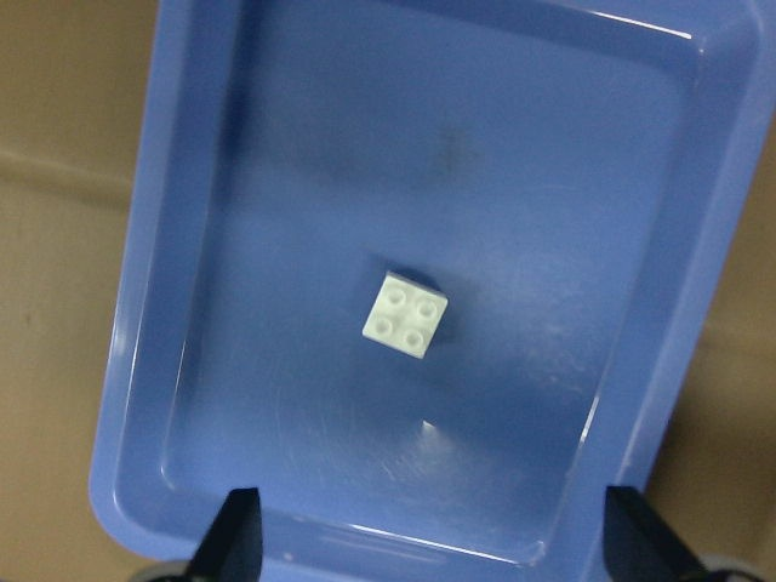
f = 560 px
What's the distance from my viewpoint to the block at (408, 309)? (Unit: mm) 270
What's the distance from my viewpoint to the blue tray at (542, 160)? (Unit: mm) 276
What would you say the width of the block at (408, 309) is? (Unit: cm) 3.2
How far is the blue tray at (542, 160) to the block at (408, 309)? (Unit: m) 0.099
